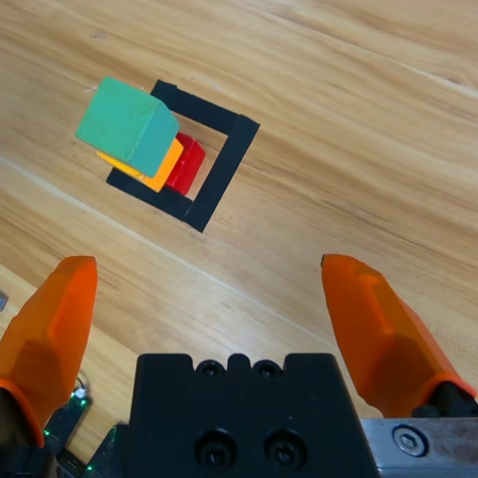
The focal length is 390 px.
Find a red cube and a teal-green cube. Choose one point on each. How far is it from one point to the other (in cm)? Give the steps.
Red cube: pixel (179, 181), depth ~ 30.7 cm
Teal-green cube: pixel (128, 124), depth ~ 22.1 cm
Offset in the image plane ~ 3.1 cm
Depth offset = 30.7 - 22.1 = 8.6 cm
Straight-line distance = sqrt(offset in the image plane**2 + depth offset**2) = sqrt(3.1**2 + 8.6**2) = 9.1 cm
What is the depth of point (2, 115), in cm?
38.5
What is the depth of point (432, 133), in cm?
29.2
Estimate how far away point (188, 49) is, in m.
0.342
